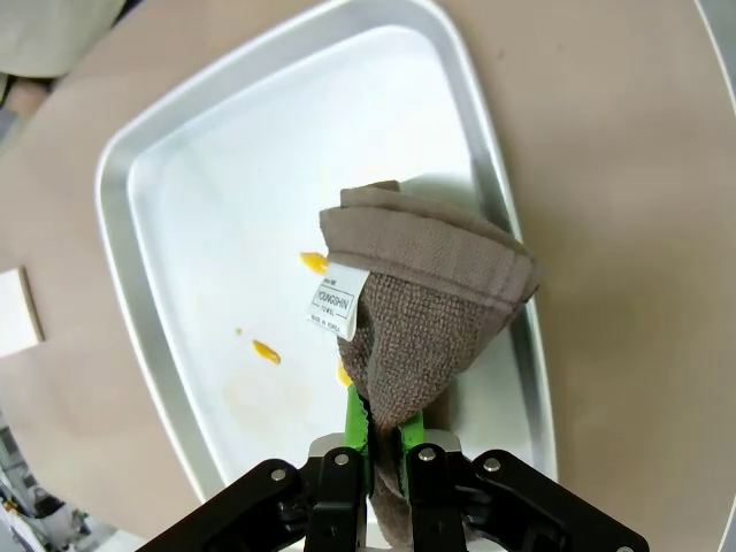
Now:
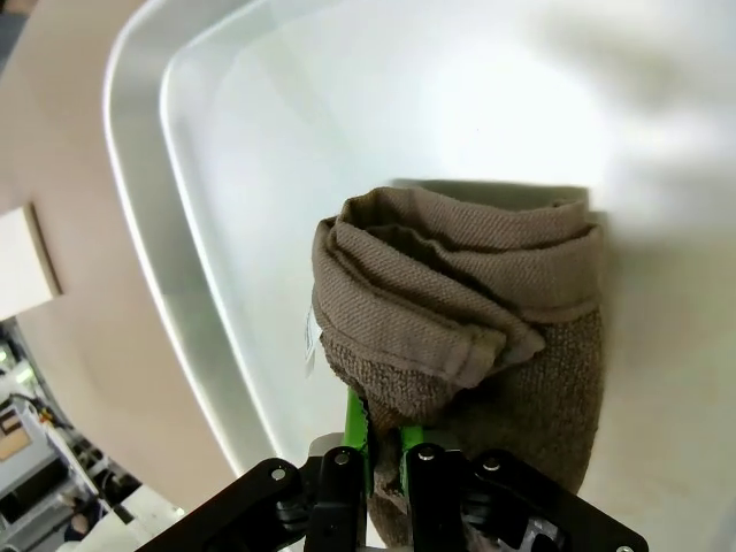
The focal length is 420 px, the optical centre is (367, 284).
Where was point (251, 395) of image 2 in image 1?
[182, 371]
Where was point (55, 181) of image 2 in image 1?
[48, 245]
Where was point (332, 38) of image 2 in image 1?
[214, 148]
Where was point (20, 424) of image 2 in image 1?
out of view
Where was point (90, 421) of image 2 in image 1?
[59, 470]
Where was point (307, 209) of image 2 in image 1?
[207, 237]
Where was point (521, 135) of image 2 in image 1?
[293, 181]
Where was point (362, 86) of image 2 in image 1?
[228, 170]
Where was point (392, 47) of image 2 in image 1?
[239, 150]
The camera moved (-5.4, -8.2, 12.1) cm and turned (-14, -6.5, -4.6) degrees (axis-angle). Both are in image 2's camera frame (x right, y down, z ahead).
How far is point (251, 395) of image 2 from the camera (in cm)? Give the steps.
In image 1: (182, 371)
Lens distortion: too large to triangulate
Depth ≈ 22.2 cm
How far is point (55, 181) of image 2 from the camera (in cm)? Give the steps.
In image 1: (48, 245)
Lens distortion: too large to triangulate
Depth ≈ 27.8 cm
